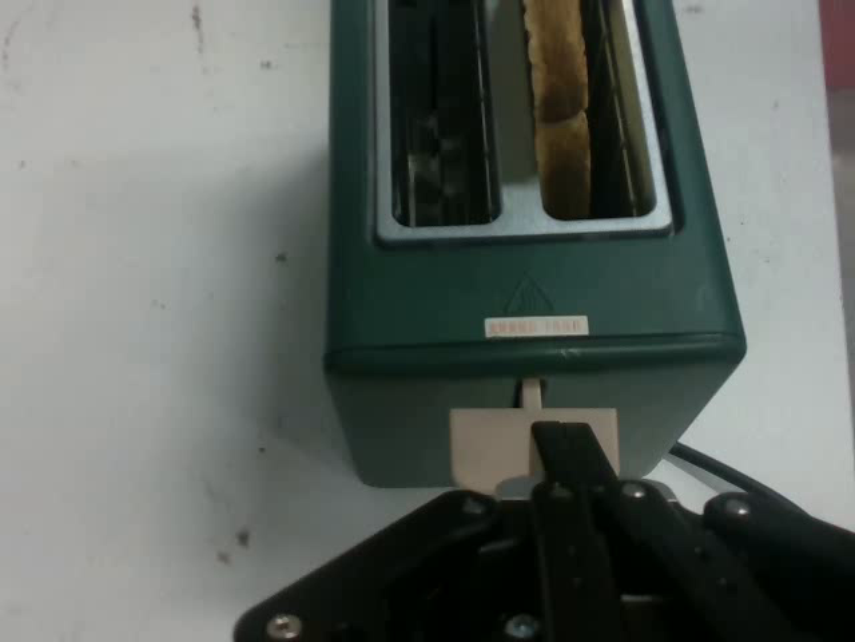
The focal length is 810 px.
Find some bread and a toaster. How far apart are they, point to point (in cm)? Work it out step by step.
Bread: at (560, 94), depth ≈ 23.5 cm
Toaster: at (535, 286), depth ≈ 24.2 cm
Difference in the image plane ≈ 5.6 cm
Depth difference = 24.2 - 23.5 = 0.7 cm
Straight-line distance = sqrt(difference in the image plane^2 + depth difference^2) = sqrt(5.6^2 + 0.7^2) = 5.6 cm
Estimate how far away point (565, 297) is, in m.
0.240
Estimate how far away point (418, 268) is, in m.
0.245
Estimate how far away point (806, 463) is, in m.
0.383
